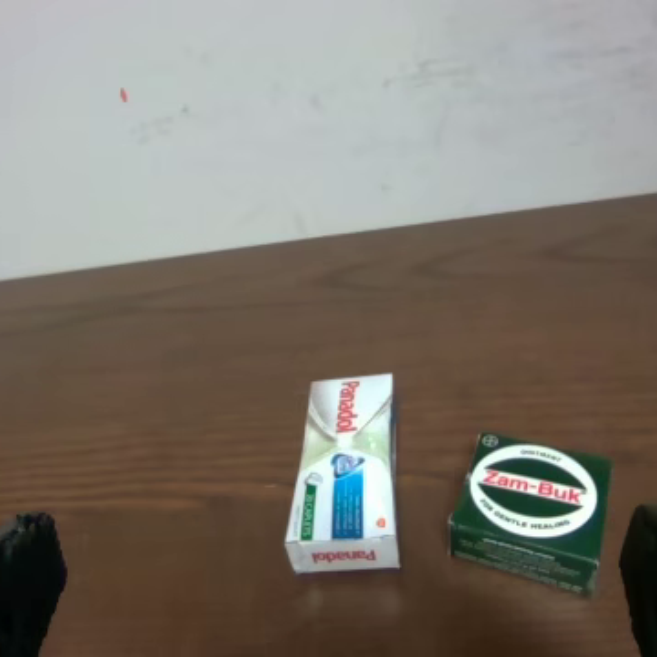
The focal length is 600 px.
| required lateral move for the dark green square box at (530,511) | right |
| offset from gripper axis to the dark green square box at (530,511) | right by 9.1 cm and down by 11.5 cm |
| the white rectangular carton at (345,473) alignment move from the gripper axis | right by 1.0 cm and down by 11.8 cm |
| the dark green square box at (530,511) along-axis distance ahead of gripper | 12.9 cm |
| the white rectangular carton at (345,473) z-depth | 29.0 cm |
